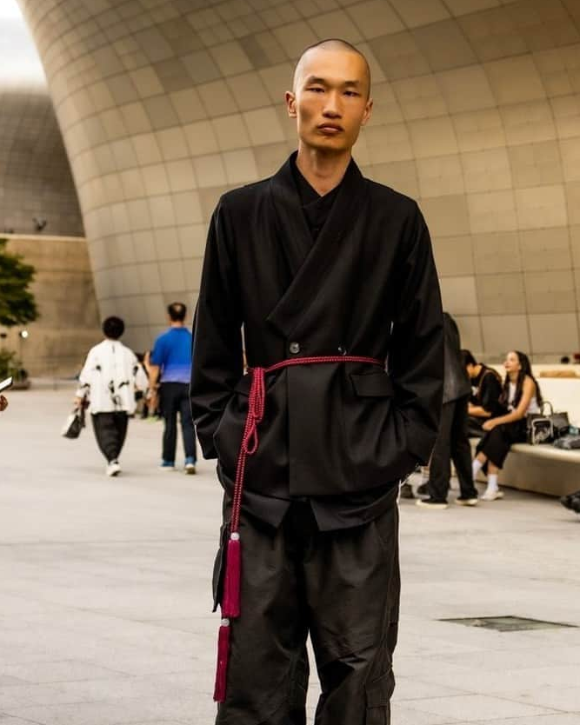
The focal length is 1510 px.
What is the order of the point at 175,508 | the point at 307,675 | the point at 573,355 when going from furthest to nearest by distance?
the point at 573,355
the point at 175,508
the point at 307,675

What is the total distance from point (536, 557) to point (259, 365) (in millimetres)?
7786

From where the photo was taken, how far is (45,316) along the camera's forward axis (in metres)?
71.1

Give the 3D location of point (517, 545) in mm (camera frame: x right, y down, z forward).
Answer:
(1846, 1483, 12229)

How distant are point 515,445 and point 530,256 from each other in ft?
53.3

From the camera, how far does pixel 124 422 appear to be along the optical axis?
58.9 ft

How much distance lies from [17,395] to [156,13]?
1525 cm

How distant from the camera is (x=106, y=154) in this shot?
41.0 meters

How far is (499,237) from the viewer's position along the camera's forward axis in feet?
107

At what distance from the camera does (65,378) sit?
6729 centimetres

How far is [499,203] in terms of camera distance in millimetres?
32455

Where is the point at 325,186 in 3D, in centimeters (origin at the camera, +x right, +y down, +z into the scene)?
(10, -48, 416)

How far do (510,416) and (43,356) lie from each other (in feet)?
186

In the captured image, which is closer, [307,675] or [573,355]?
[307,675]

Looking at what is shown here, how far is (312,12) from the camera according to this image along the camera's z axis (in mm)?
33264

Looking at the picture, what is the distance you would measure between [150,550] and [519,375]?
20.7ft

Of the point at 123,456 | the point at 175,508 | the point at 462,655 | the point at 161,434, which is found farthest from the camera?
the point at 161,434

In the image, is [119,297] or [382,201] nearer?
[382,201]

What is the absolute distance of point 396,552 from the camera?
4.04m

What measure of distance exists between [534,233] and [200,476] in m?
16.1

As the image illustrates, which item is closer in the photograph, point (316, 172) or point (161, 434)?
point (316, 172)

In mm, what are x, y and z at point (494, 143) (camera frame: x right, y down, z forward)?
(4345, -4650, 32153)

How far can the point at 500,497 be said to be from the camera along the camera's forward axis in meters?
16.2
